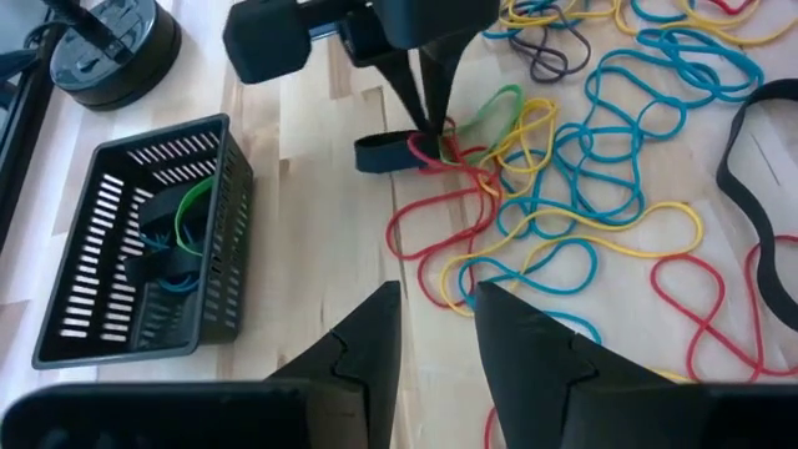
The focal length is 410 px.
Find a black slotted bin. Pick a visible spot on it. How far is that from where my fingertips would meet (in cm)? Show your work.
Where the fingertips would meet: at (440, 299), depth ≈ 11.0 cm
Black slotted bin: at (115, 322), depth ≈ 27.1 cm
Forward = object depth − fingertip depth = 27.1 − 11.0 = 16.1 cm
Right of the fingertips ≈ -20.5 cm
Down from the fingertips ≈ 4.5 cm
Straight-line distance = √(forward² + right² + down²) = √(16.1² + (-20.5)² + 4.5²) = 26.5 cm
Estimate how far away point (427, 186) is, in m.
0.267
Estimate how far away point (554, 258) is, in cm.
22.9
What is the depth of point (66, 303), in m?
0.248
